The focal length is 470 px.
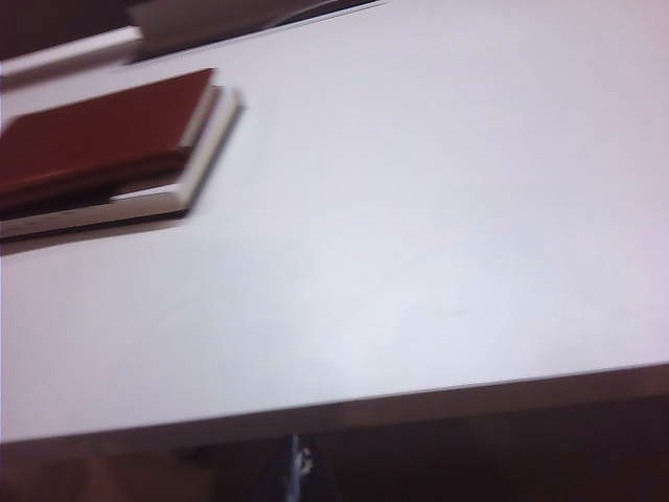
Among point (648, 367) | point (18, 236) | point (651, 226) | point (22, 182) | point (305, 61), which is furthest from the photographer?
point (305, 61)

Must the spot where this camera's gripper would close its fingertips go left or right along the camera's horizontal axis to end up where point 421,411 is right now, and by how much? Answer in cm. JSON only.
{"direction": "right", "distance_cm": 4.5}

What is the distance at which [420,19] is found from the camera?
0.539 m

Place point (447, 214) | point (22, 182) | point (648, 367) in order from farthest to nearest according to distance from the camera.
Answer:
point (22, 182)
point (447, 214)
point (648, 367)

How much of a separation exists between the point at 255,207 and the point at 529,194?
0.185 metres

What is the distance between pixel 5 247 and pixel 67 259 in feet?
0.260

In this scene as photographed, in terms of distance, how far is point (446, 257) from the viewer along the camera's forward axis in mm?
265

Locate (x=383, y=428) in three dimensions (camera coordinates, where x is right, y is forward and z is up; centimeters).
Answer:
(1.9, 21.7, -8.1)

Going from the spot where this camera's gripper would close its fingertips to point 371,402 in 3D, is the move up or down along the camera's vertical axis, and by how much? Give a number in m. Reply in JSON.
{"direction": "down", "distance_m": 0.031}

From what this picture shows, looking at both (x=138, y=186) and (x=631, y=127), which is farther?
(x=138, y=186)

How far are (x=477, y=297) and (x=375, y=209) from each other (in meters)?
0.098

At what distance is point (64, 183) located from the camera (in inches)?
14.17

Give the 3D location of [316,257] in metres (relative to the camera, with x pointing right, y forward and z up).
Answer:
(-0.015, 0.291, -0.005)

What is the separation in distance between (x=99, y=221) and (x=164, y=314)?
0.131 metres

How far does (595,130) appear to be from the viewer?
315mm

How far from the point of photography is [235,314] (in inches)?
10.70

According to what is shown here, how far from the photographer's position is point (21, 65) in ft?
2.768

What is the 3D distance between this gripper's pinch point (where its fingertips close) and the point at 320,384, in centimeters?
13.2

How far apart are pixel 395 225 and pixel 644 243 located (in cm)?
13.1

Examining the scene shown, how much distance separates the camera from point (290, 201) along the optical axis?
1.116 feet

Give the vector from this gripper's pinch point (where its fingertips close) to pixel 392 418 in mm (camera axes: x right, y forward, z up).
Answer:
(32, 120, -39)

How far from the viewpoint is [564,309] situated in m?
0.224

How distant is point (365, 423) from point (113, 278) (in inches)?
8.10

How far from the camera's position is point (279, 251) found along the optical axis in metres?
0.303

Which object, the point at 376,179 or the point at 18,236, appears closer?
the point at 376,179

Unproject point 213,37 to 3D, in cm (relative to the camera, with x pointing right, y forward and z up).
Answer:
(-18.2, 68.8, 30.6)

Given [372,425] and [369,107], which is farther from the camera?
[369,107]
